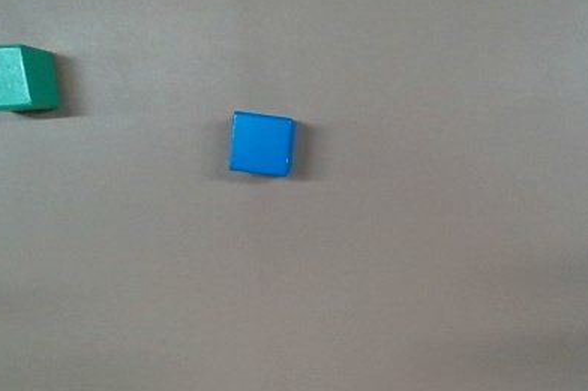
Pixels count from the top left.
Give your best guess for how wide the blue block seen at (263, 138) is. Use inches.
2.1 inches

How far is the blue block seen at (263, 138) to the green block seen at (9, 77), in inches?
8.9 inches

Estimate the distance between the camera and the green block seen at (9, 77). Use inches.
19.5 inches

